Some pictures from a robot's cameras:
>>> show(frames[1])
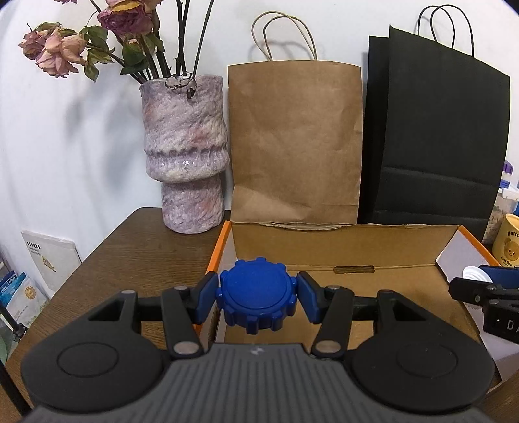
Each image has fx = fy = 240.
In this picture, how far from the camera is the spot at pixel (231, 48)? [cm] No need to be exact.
The camera is separated from the spot at pixel (231, 48) by 34 cm.

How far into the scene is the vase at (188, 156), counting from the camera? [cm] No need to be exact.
The vase at (188, 156) appears at a camera distance of 31 cm.

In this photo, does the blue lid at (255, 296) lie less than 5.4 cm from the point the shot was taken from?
no

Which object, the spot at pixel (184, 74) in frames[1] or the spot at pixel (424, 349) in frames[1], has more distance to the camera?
When the spot at pixel (184, 74) in frames[1] and the spot at pixel (424, 349) in frames[1] are compared by camera distance, the farther is the spot at pixel (184, 74) in frames[1].

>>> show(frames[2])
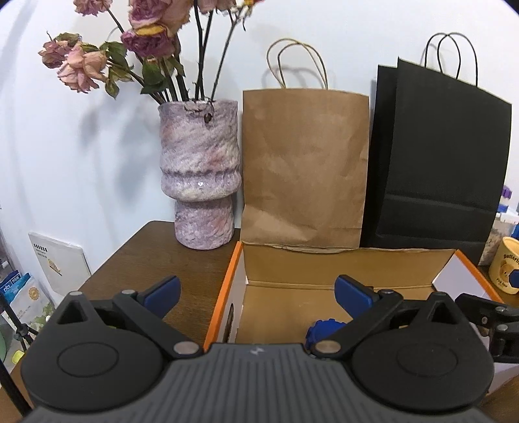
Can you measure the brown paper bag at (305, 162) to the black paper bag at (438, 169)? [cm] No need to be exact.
The actual distance between the brown paper bag at (305, 162) and the black paper bag at (438, 169) is close to 21 cm.

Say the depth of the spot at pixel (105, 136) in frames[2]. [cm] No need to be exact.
From the look of it, the spot at pixel (105, 136) in frames[2] is 47 cm from the camera.

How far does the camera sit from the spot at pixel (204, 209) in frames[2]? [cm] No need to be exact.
The camera's distance to the spot at pixel (204, 209) in frames[2] comes out to 38 cm.

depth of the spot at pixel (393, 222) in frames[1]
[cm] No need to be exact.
The range from the camera to the spot at pixel (393, 222) in frames[1] is 32 cm.

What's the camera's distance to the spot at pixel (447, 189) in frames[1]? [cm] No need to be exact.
Seen from the camera, the spot at pixel (447, 189) in frames[1] lies at a depth of 28 cm.

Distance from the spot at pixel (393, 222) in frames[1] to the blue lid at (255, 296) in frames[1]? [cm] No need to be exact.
The spot at pixel (393, 222) in frames[1] lies at a distance from the blue lid at (255, 296) in frames[1] of about 28 cm.

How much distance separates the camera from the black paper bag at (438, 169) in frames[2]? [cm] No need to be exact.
The black paper bag at (438, 169) in frames[2] lies at roughly 28 cm from the camera.

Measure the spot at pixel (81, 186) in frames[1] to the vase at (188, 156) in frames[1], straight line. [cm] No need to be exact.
The direct distance between the spot at pixel (81, 186) in frames[1] and the vase at (188, 156) in frames[1] works out to 42 cm.

